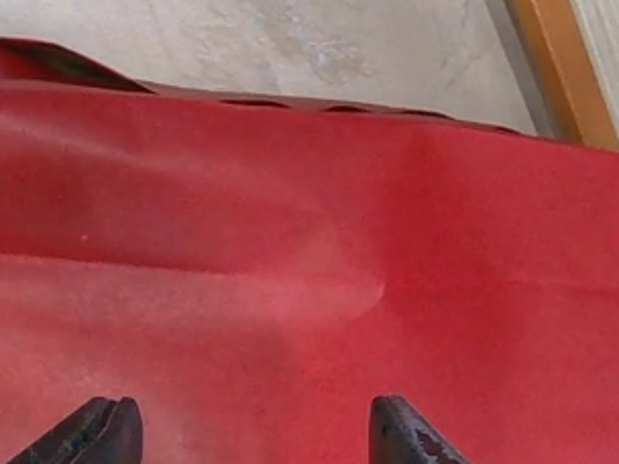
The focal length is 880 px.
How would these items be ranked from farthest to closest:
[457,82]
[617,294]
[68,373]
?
[457,82], [617,294], [68,373]

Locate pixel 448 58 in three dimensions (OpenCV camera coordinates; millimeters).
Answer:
(51, -63, 324)

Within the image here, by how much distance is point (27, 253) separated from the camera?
201 mm

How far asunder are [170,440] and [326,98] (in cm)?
13.3

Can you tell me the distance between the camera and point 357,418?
245 millimetres

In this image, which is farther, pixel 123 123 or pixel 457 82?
pixel 457 82

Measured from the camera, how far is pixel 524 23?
1.055 ft

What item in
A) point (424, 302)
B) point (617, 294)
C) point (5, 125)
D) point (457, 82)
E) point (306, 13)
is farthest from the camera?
point (457, 82)

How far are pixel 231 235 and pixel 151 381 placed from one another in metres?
0.043

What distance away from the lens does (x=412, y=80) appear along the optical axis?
31.9 centimetres

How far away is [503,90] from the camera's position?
0.337 m

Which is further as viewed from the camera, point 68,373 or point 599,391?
point 599,391

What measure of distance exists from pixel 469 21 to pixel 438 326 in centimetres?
13.1

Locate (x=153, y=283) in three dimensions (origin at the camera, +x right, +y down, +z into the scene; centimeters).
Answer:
(-3.8, 1.3, 21.5)

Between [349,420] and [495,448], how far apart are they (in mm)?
51

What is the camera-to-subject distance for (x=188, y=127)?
0.679 feet

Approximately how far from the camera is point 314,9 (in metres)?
0.297

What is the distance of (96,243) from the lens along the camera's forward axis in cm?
20.6

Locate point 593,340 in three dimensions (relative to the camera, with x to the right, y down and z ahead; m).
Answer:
(0.087, 0.033, 0.268)

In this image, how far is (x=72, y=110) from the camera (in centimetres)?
19.6

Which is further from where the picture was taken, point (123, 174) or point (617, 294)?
point (617, 294)

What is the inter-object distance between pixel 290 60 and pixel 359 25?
0.029 meters

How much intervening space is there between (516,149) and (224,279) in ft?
0.292
